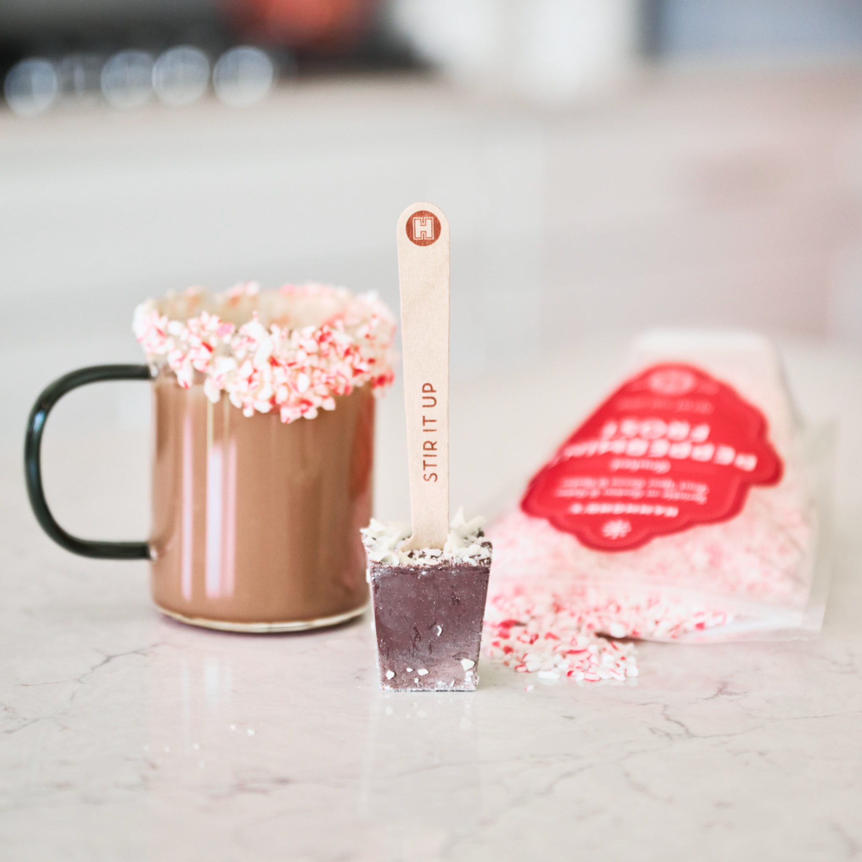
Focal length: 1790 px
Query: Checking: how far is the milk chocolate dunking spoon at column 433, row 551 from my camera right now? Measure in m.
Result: 0.453
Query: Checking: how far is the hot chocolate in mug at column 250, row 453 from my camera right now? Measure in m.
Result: 0.486
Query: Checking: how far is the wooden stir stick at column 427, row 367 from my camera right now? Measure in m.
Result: 0.446
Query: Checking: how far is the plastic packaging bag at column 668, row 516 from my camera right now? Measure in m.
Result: 0.519
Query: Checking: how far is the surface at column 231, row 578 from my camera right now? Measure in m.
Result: 0.488
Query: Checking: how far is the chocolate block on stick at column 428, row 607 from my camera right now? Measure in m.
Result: 0.449
